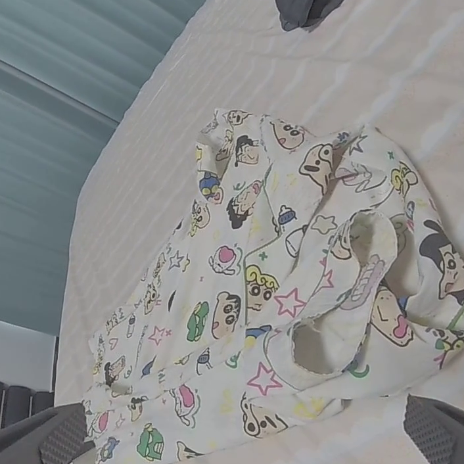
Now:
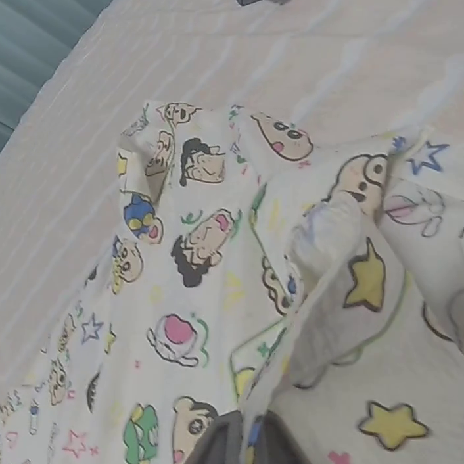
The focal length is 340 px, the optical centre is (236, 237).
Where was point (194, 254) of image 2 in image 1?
[239, 208]
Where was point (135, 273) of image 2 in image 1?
[204, 222]
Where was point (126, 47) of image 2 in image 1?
[207, 59]
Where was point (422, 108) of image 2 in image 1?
[371, 112]
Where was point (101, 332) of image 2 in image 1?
[181, 262]
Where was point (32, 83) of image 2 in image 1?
[131, 82]
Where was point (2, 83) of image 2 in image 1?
[106, 83]
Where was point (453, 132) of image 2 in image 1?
[385, 126]
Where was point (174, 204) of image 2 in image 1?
[230, 178]
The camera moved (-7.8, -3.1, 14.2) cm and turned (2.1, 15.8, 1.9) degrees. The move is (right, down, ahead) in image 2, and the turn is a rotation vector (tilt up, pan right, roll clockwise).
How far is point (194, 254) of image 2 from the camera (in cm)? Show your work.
In image 1: (239, 208)
Lens distortion: small
Corrected for the turn = (239, 208) rotated by (-2.1, -15.8, -1.9) degrees = (142, 221)
Shift in x = 142 - 194 = -52 px
Pixels from centre = 142 - 236 = -94 px
Depth = (focal length * move right - pixels from centre * move ahead) / shift = (340 * (-7.8) - (-94) * 14.2) / (-52) = (-2652 - (-1334.8)) / (-52) = -1317.2 / (-52) = 25.3 cm
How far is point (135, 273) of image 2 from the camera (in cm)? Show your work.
In image 1: (204, 222)
Lens distortion: small
Corrected for the turn = (204, 222) rotated by (-2.1, -15.8, -1.9) degrees = (104, 237)
Shift in y = 237 - 273 = -36 px
Pixels from centre = 237 - 237 = 0 px
Depth = (focal length * move down - pixels from centre * move ahead) / shift = (340 * (-3.1) - 0 * 14.2) / (-36) = (-1054 - 0) / (-36) = -1054 / (-36) = 29.3 cm
